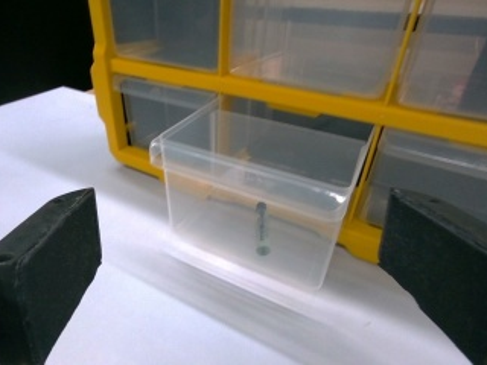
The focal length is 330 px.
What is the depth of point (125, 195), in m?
0.331
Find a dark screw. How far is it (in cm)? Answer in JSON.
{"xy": [262, 228], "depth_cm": 19.7}
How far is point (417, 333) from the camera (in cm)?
20.3
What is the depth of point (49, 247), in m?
0.071
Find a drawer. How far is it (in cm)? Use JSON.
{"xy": [254, 193], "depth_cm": 17.4}
